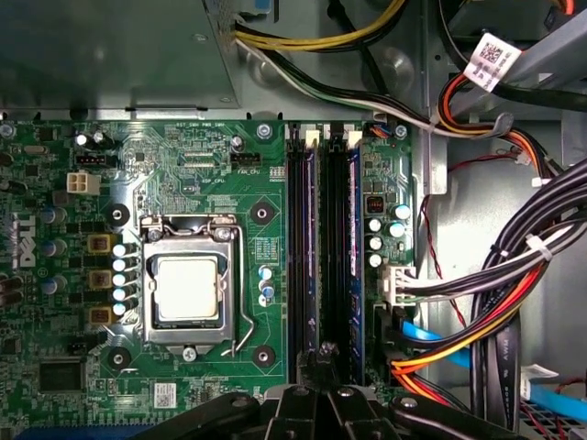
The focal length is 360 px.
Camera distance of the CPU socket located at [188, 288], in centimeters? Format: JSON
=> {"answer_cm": 18.4}
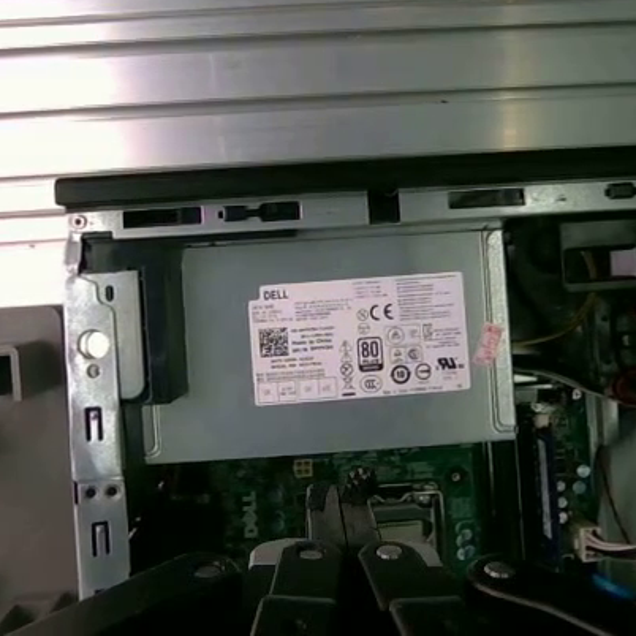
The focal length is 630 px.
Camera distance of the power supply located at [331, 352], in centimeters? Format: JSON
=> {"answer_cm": 22.3}
